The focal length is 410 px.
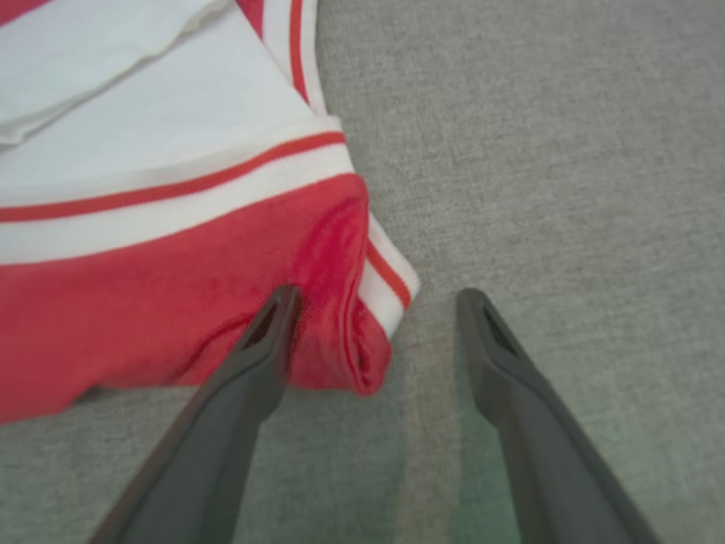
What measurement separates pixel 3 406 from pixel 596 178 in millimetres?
161

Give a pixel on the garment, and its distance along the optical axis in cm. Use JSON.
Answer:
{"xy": [105, 254], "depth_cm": 9.8}

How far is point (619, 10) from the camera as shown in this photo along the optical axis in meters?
0.128

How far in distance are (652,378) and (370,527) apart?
0.257 feet

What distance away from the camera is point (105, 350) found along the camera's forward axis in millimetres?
94

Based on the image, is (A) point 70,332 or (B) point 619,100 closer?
(A) point 70,332

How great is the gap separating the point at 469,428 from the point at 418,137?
80 mm

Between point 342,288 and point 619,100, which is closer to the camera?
point 342,288

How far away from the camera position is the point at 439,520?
0.091m

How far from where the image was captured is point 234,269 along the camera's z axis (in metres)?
0.099

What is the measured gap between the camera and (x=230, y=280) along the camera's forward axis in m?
0.099

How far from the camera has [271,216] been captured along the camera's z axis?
9.9cm

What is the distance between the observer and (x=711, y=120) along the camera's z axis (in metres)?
0.116

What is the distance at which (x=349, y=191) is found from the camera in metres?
0.099

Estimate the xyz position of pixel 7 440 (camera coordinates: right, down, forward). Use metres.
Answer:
(-0.085, 0.040, 0.096)

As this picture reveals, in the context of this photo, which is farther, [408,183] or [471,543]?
[408,183]

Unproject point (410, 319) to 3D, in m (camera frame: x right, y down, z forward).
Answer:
(0.012, 0.012, 0.102)

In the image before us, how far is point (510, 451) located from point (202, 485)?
53 mm
